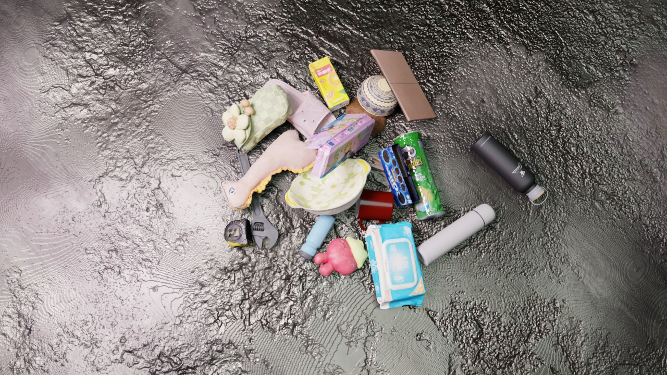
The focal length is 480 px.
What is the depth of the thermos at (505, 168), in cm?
124.6
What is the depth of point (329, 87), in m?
1.238
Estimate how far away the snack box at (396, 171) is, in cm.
118.8
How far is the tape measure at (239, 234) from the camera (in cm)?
114.2
